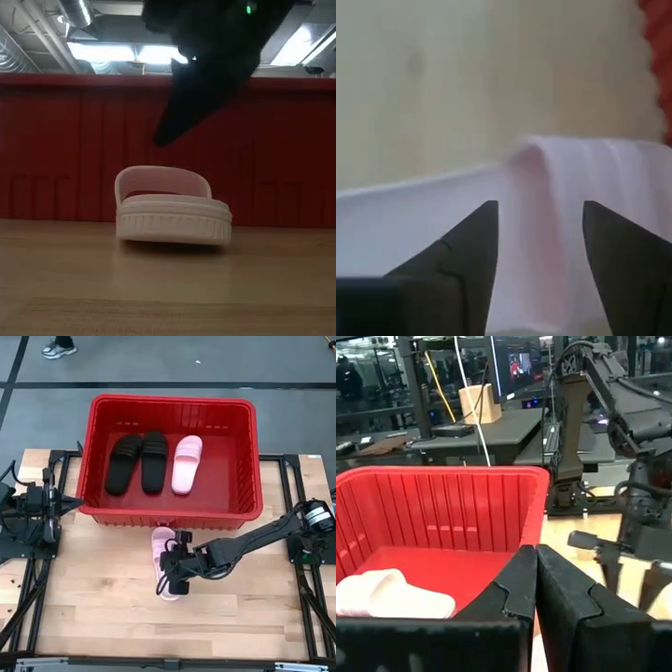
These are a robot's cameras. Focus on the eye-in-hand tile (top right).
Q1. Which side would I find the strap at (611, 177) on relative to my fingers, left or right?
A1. Right.

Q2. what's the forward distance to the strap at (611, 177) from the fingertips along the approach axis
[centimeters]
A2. The strap at (611, 177): 5.1 cm.

